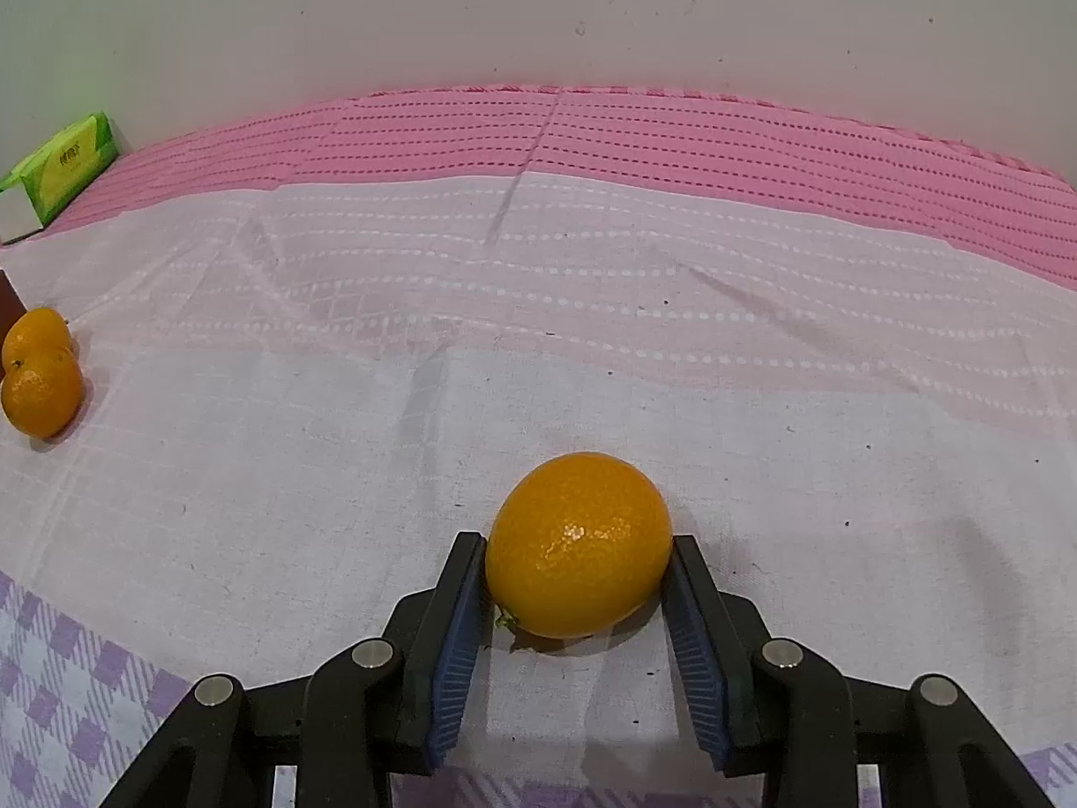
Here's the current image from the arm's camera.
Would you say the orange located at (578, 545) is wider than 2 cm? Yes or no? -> Yes.
